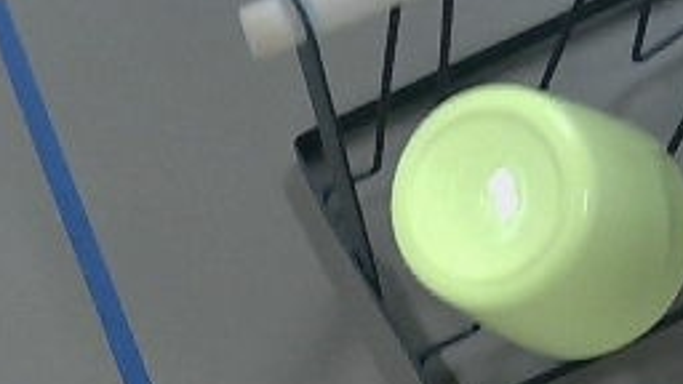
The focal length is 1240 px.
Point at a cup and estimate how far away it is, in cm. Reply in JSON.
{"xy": [542, 214], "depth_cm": 32.9}
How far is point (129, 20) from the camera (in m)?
0.552
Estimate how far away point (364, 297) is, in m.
0.496
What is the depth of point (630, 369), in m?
0.478
